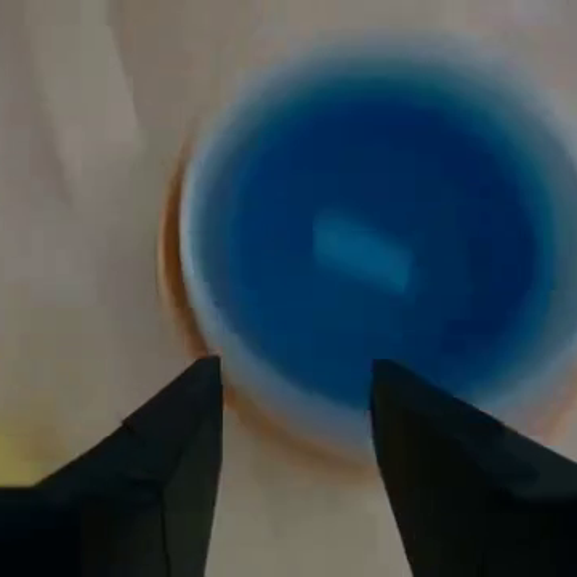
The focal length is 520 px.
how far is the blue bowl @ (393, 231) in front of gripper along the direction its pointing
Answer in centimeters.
Around 13.9 cm forward.
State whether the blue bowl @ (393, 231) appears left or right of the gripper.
Easy: right.
